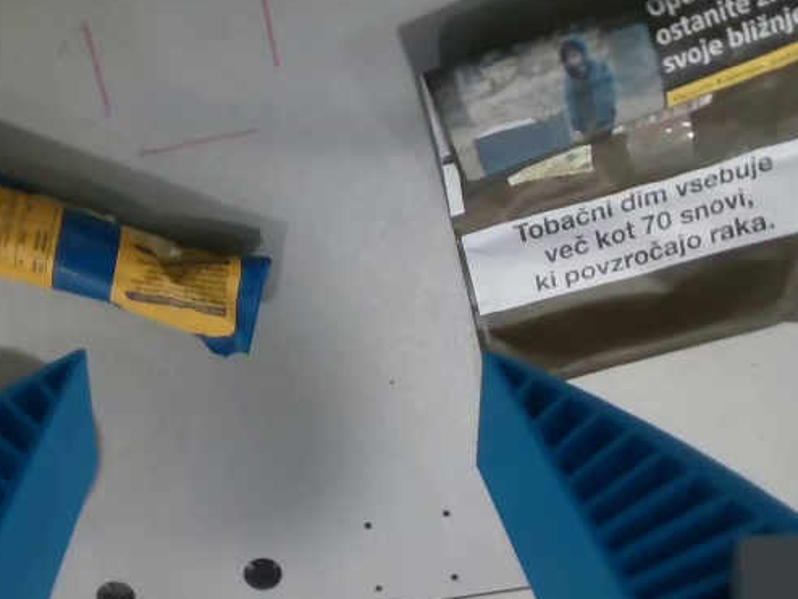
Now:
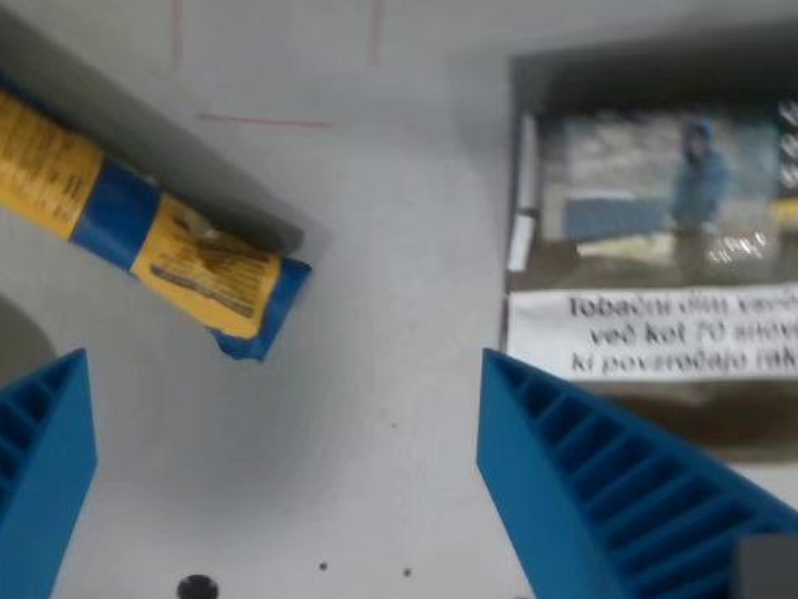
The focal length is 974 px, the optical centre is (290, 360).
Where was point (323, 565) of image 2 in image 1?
[368, 524]
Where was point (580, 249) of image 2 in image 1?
[511, 180]
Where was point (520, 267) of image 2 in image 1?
[461, 210]
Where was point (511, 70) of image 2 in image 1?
[401, 39]
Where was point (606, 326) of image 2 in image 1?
[558, 244]
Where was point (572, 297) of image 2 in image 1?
[519, 225]
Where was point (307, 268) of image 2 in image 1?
[268, 260]
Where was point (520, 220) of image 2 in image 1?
[446, 169]
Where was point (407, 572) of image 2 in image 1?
[446, 513]
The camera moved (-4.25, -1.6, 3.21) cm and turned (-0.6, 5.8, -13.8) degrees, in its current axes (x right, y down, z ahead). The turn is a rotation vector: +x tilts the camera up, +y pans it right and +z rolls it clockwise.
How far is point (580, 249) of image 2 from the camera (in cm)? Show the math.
Match in image 1: (511, 180)
Lens distortion: small
With the camera's turn undone = (511, 180) rotated by (0.6, -5.8, 13.8) degrees = (447, 218)
Disparity in x = 447 - 580 = -133 px
Pixels from centre = 447 - 290 = 157 px
Depth = (focal length * move right - pixels from centre * move ahead) / disparity = (974 * (-4.25) - 157 * 3.21) / (-133) = (-4139.5 - 503.97) / (-133) = -4643.47 / (-133) = 34.9 cm
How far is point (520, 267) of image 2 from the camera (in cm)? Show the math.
Match in image 1: (461, 210)
Lens distortion: small
With the camera's turn undone = (461, 210) rotated by (0.6, -5.8, 13.8) degrees = (393, 235)
Disparity in x = 393 - 520 = -127 px
Pixels from centre = 393 - 290 = 103 px
Depth = (focal length * move right - pixels from centre * move ahead) / disparity = (974 * (-4.25) - 103 * 3.21) / (-127) = (-4139.5 - 330.63) / (-127) = -4470.13 / (-127) = 35.2 cm
